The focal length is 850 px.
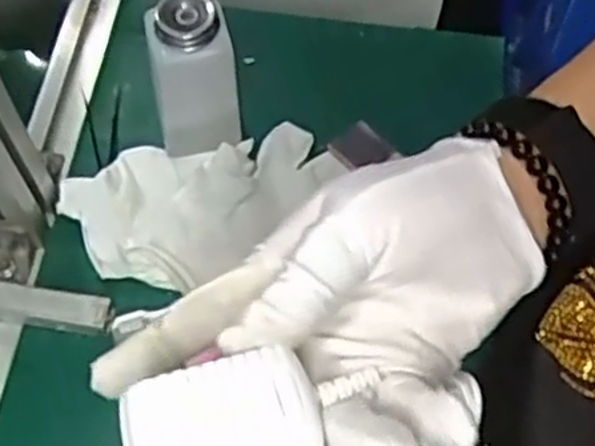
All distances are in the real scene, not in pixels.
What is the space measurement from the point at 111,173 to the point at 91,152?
0.042 metres

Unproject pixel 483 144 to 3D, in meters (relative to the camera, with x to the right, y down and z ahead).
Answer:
(0.067, -0.029, 0.312)

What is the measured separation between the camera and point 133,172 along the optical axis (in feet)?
1.896

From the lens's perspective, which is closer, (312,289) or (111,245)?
(312,289)

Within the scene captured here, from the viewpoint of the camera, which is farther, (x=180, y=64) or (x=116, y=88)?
(x=116, y=88)

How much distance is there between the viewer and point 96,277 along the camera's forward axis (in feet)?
1.814

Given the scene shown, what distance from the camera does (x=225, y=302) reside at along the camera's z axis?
30.1 cm

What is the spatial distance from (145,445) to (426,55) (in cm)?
45.3

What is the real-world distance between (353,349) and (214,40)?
267mm

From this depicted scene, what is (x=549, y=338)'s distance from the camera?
0.321 meters

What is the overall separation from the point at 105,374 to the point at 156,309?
23.2cm

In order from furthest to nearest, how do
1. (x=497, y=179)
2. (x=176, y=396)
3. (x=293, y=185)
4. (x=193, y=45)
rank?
(x=293, y=185)
(x=193, y=45)
(x=497, y=179)
(x=176, y=396)

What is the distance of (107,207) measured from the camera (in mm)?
562

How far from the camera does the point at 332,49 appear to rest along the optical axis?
64.3 centimetres

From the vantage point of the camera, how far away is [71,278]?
0.566m

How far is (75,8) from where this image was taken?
2.127ft

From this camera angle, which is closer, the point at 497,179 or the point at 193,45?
the point at 497,179

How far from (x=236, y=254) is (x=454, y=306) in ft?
0.914

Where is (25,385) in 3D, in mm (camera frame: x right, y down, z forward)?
(-167, 99, 519)

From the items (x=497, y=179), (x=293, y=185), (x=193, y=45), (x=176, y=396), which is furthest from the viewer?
(x=293, y=185)

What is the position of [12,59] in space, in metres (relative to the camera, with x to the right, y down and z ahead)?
(-0.230, -0.132, 0.663)

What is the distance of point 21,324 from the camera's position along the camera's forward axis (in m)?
0.538

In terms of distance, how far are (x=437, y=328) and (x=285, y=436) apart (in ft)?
0.230
